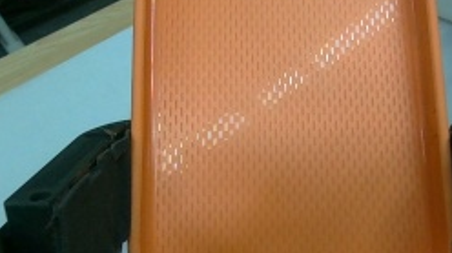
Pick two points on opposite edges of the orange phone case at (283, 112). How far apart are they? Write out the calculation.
Physical span ≈ 7.1 cm
Edge pixels: (133, 112), (443, 112)
Apparent span = 443 − 133 = 310 px
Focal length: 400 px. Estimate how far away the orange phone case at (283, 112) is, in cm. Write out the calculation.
Distance = focal length × physical span / apparent span = 400 × 7.1 / 310 = 9.2 cm
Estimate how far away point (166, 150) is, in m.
0.094
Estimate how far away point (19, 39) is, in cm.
153.8
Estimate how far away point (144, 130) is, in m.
0.093
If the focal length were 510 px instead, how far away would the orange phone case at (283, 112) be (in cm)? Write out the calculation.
Distance = focal length × physical span / apparent span = 510 × 7.1 / 310 = 11.7 cm
